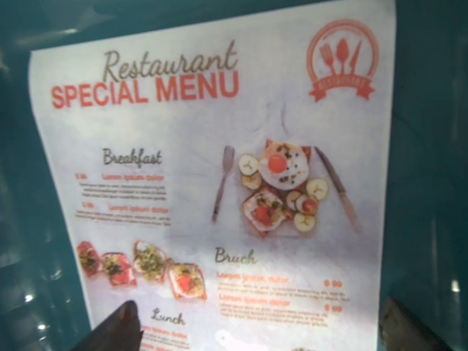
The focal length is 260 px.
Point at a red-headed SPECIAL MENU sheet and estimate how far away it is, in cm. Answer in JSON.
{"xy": [216, 131], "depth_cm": 9.0}
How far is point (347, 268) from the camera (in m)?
0.09
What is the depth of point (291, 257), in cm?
9.3
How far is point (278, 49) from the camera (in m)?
0.08
